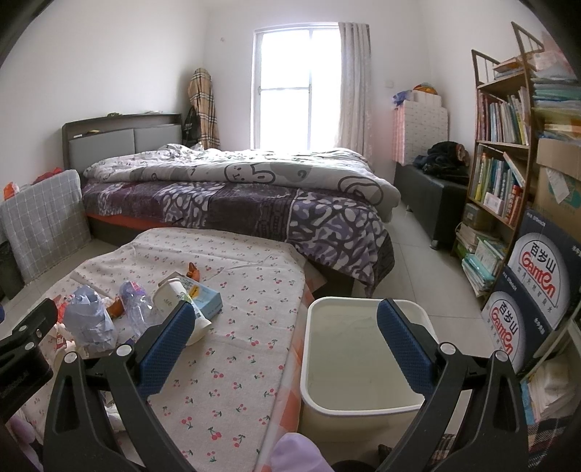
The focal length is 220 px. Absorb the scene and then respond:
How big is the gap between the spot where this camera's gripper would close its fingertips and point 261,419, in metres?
0.179

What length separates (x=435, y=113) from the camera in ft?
4.761

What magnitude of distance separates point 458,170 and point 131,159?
2403 millimetres

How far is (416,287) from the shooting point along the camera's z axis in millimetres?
814

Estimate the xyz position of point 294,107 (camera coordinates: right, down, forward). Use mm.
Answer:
(105, -1611, 2363)

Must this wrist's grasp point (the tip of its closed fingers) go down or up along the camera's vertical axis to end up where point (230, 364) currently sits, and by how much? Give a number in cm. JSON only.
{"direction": "down", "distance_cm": 13.0}

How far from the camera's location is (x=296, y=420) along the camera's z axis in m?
0.216

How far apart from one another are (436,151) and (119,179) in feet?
7.244

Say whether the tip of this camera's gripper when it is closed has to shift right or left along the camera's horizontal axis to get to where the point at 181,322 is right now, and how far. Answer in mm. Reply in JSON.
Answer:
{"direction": "left", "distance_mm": 52}

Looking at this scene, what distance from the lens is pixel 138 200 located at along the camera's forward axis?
79.0cm

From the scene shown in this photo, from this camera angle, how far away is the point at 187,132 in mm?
2221

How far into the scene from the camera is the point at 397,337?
0.091m

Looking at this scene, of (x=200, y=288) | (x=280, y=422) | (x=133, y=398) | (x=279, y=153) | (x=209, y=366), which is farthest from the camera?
(x=279, y=153)

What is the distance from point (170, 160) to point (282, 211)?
154.4 centimetres

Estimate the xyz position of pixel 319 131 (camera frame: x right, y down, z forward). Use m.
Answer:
(0.389, -1.289, 2.398)

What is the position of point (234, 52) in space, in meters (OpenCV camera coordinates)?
(-0.682, -2.491, 2.122)

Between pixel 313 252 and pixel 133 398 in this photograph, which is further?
pixel 313 252

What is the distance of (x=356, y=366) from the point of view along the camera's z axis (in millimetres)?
426

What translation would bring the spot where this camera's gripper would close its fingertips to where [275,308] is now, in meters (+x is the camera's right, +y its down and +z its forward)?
(-0.018, 0.077, 0.233)

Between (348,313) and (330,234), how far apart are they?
242 millimetres

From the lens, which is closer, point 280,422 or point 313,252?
point 280,422

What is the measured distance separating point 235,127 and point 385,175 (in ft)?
6.390

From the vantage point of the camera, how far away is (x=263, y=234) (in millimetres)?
639

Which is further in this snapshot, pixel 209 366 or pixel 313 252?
pixel 313 252

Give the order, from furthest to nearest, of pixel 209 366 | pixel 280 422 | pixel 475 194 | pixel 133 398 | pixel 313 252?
pixel 475 194, pixel 313 252, pixel 209 366, pixel 280 422, pixel 133 398

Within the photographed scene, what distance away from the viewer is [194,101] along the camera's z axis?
2149mm

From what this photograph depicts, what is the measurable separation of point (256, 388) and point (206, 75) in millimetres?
3200
